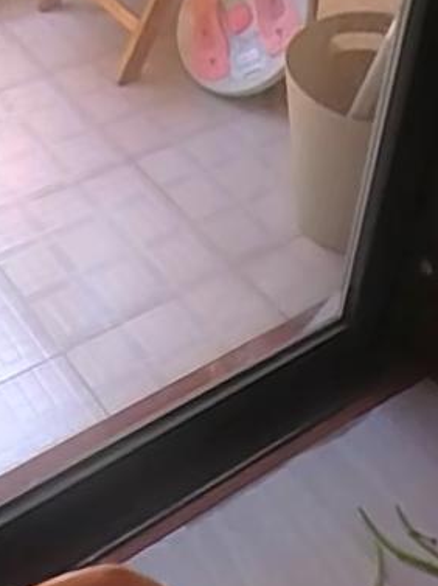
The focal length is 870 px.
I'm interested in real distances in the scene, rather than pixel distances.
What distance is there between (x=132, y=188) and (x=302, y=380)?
1.782 feet

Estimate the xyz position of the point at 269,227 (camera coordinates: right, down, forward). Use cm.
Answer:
(8.2, -10.7, 141.1)

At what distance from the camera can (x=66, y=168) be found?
145.8cm

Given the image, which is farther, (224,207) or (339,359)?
(224,207)

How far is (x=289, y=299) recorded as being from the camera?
4.049 ft

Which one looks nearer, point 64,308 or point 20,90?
point 64,308

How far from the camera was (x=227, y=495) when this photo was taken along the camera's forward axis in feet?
3.240

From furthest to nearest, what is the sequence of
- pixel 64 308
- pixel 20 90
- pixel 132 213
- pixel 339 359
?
pixel 20 90 → pixel 132 213 → pixel 64 308 → pixel 339 359

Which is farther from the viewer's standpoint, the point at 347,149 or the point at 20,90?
the point at 20,90

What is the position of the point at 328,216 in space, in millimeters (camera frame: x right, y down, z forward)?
(168, -118, 1332)

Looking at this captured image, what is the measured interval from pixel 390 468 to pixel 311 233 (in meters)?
0.448

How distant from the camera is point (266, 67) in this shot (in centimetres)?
156.9

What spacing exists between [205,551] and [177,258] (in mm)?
496

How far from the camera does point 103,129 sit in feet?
5.046

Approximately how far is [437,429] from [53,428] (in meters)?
0.479

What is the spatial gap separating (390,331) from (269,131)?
0.583 meters

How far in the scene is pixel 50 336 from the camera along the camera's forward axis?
4.034 ft

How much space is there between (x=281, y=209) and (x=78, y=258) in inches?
13.48

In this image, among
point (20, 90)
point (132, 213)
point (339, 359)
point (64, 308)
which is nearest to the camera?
point (339, 359)

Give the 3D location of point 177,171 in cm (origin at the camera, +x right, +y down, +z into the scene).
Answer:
(-7.0, -20.7, 147.4)

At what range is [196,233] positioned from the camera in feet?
4.414

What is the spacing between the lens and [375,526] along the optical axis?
974 millimetres

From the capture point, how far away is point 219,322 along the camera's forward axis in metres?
1.212
